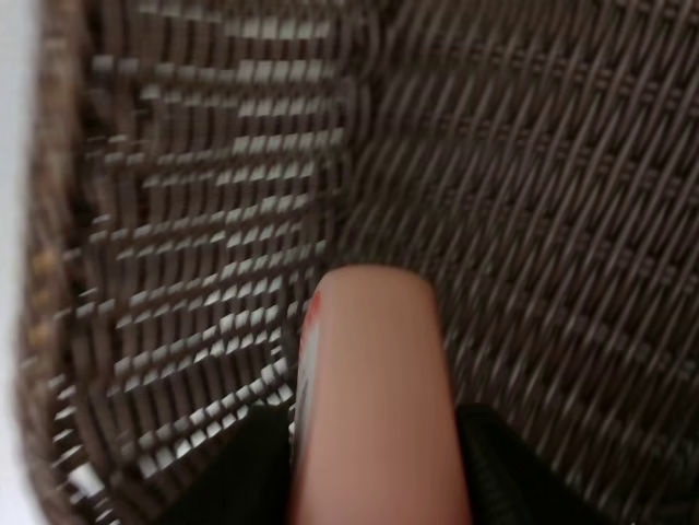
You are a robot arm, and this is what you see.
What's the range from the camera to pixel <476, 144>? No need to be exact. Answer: Approx. 19 centimeters
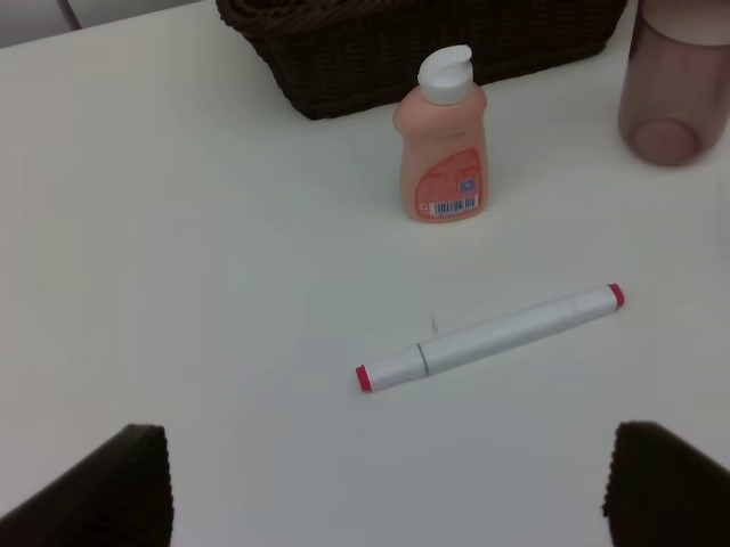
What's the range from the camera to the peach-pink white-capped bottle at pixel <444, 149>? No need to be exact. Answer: Approx. 40 centimeters
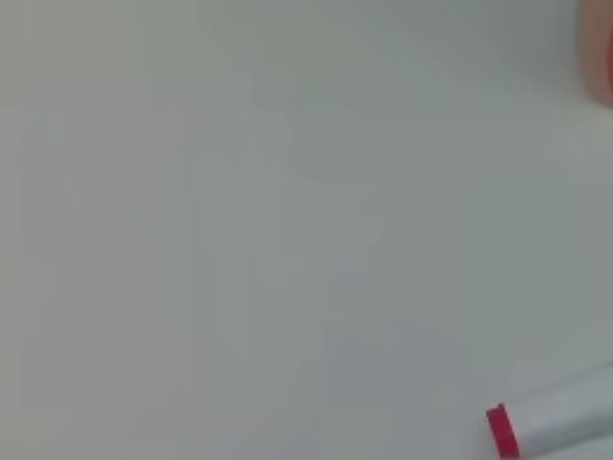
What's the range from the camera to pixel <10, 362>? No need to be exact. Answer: Approx. 43 centimeters
